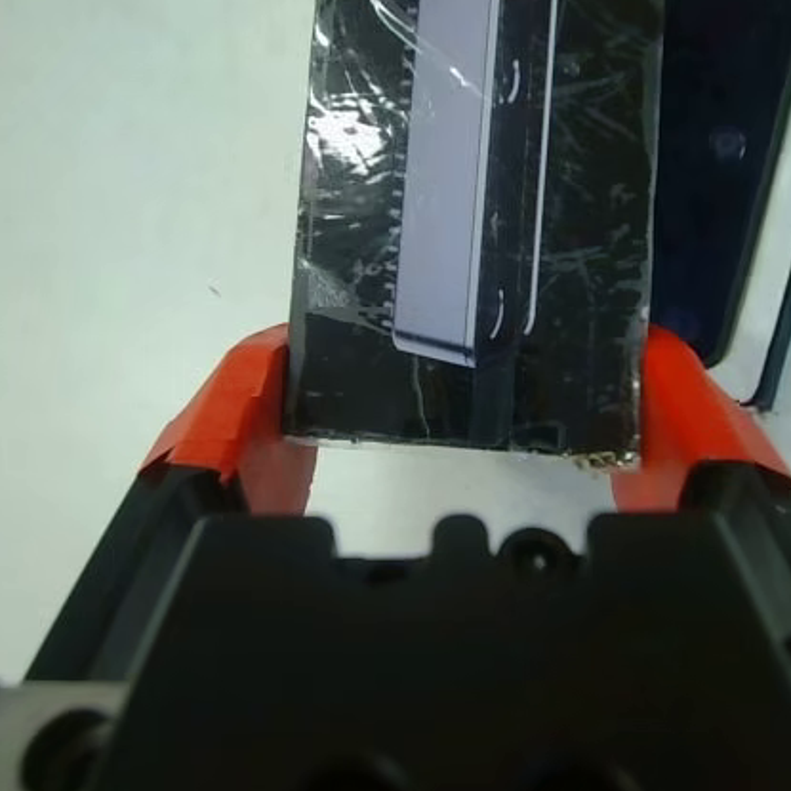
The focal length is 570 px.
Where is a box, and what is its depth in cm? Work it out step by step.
Position in the image: (477, 220)
Edge pixels: (304, 162), (650, 187)
Size in pixels = √((650 − 304)² + (187 − 162)²) = 347 px
Actual size ≈ 5.9 cm
Depth = focal length × actual size ÷ size in pixels = 570 × 5.9 ÷ 347 = 9.7 cm
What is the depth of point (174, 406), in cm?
16.1
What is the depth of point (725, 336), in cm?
11.3
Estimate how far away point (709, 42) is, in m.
0.114
